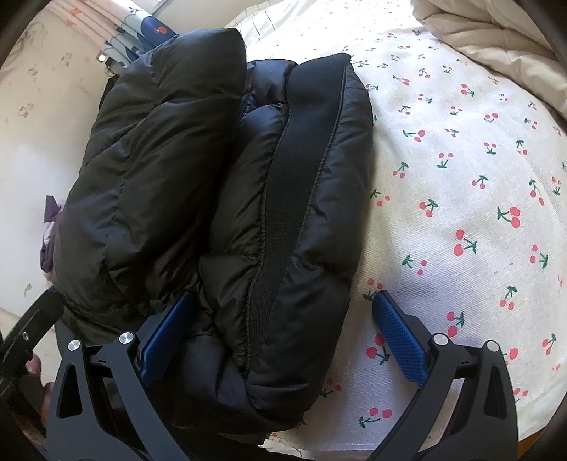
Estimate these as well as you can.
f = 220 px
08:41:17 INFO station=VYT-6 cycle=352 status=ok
What's the z-distance of the jacket @ (248, 198) from the camera? Round it.
Answer: That's 10 centimeters.
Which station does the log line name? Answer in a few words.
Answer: Station VYT-6
Guess how far the surface at (254, 292) is from the lens. Round it.
Answer: Somewhere near 9 centimeters.
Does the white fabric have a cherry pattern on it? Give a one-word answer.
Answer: Yes
How far away from the viewer does the sheet @ (460, 177) sit? Round it.
Answer: Looks like 10 centimeters.
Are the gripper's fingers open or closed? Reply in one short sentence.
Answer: The gripper's fingers are open.
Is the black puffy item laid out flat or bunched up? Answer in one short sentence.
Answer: It is bunched up into a bulky bundle.
